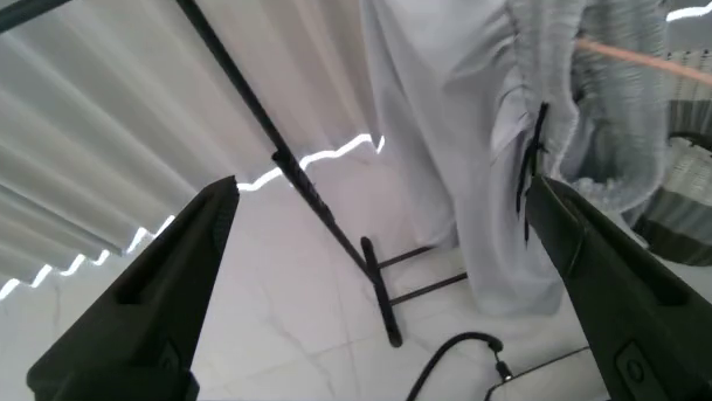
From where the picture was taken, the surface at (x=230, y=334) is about 1.38 m away.
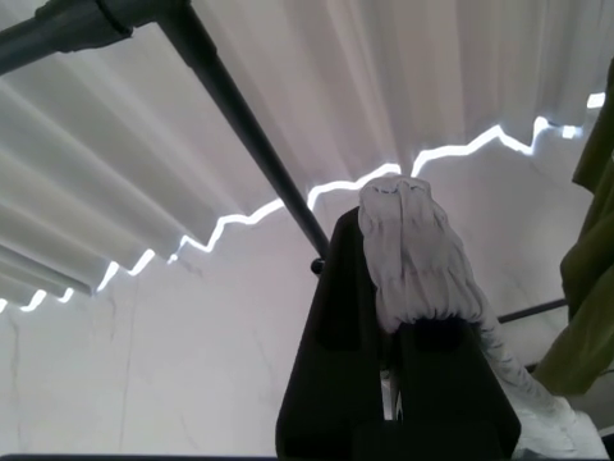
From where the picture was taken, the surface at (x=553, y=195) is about 1.24 m away.
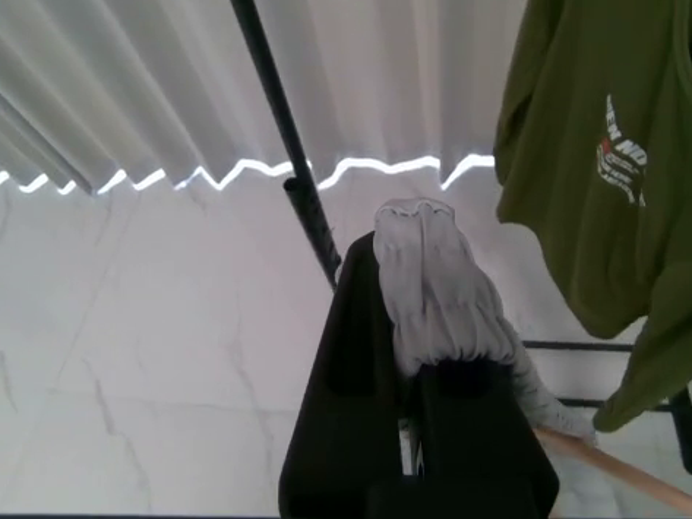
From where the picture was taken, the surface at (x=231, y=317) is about 1.40 m away.
